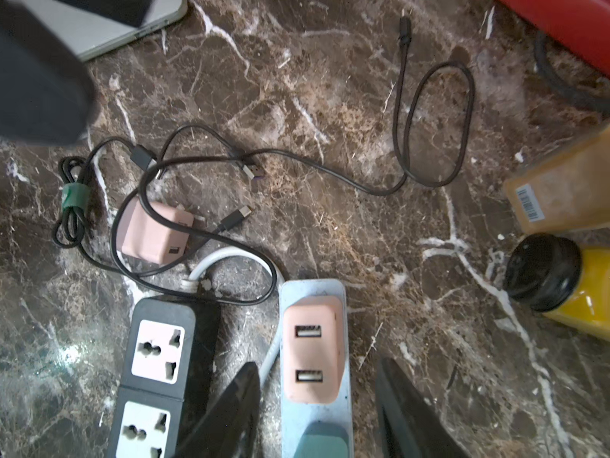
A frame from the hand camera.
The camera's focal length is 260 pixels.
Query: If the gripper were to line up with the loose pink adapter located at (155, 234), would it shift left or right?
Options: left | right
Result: left
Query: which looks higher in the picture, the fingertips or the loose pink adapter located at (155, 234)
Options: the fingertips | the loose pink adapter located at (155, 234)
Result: the loose pink adapter located at (155, 234)
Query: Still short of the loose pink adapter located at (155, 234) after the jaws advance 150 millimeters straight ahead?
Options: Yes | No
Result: No
